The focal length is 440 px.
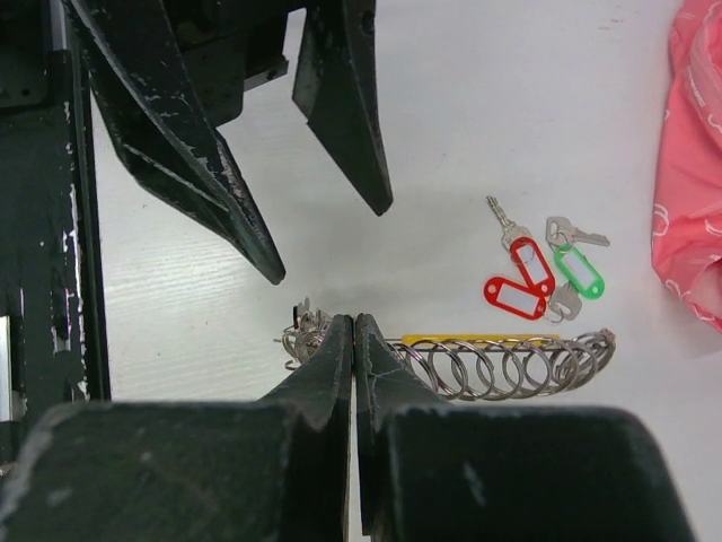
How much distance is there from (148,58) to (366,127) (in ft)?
0.29

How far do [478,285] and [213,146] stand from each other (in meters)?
0.23

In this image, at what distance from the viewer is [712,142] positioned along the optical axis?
0.34 meters

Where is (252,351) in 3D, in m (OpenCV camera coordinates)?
(-0.076, 0.055, 0.307)

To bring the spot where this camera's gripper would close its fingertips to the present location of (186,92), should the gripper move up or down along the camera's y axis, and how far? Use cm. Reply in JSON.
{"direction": "up", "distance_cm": 7.3}

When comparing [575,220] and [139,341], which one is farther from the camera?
[575,220]

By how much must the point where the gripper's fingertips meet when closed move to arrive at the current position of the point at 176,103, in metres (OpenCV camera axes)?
(-0.055, -0.069, -0.015)

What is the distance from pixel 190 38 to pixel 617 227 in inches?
13.08

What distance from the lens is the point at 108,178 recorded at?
326 millimetres

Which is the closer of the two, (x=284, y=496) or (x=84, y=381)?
(x=284, y=496)

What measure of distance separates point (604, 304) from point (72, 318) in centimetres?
38.6

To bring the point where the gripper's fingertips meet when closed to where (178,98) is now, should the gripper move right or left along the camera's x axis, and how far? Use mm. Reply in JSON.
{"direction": "left", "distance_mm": 54}

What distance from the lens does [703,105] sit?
0.34m

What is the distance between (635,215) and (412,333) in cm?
20.9

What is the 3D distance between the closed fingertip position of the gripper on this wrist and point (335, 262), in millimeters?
178

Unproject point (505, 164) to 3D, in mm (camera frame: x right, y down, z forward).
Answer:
(117, -87, 353)

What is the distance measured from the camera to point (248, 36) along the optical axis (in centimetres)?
18.3

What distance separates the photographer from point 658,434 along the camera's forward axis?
31.6cm

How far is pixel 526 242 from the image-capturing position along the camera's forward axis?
1.104 feet

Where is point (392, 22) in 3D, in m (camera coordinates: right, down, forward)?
(0.027, -0.214, 0.373)

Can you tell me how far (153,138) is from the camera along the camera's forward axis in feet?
0.54

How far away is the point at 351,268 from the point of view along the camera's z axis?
32.5cm

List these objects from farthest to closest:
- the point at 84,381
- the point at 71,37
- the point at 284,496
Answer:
the point at 71,37 > the point at 84,381 > the point at 284,496

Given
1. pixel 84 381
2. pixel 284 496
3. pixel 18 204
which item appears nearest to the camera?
pixel 284 496

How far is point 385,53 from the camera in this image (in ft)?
1.20

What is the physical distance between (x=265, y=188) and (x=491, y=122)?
19.0 centimetres
